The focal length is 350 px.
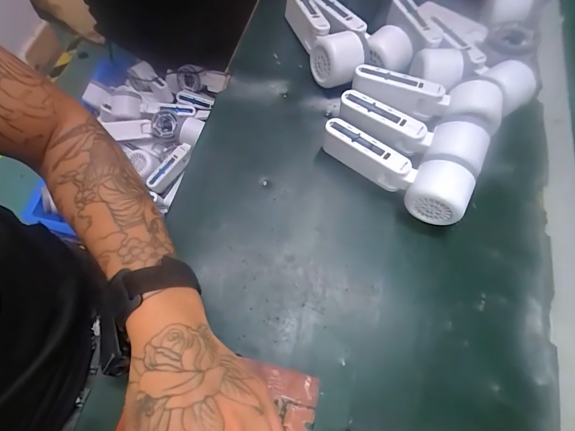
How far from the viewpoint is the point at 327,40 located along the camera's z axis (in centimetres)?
40.8

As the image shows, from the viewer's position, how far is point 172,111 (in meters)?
0.69

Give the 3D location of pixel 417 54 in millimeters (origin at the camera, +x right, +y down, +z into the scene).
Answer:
(153, -190, 423)

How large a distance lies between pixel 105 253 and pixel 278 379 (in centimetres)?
17.3

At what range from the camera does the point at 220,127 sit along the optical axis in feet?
1.37

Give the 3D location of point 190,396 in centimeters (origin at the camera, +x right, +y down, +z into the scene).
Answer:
(-5.9, 11.0, 20.6)

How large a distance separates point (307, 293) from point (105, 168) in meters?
0.22

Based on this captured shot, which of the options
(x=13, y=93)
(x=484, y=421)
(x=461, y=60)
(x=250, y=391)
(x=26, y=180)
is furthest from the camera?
(x=26, y=180)

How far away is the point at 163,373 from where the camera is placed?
0.718 feet

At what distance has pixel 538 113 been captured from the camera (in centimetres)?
45.6

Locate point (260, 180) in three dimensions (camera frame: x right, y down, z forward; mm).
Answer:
(-31, -39, 395)

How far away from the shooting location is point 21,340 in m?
0.32

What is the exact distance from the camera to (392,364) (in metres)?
0.33

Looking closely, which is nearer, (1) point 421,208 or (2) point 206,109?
(1) point 421,208

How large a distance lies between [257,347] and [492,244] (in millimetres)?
266

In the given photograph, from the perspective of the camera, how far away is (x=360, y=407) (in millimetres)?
309

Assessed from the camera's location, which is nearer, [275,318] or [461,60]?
[275,318]

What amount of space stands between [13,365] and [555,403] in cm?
49.2

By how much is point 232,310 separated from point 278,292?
1.93 inches

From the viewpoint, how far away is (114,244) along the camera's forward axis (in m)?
0.27

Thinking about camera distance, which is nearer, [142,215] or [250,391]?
[250,391]

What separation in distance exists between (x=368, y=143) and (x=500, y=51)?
0.22 meters

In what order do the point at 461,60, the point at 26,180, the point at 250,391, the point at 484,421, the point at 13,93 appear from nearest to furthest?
the point at 250,391
the point at 13,93
the point at 484,421
the point at 461,60
the point at 26,180
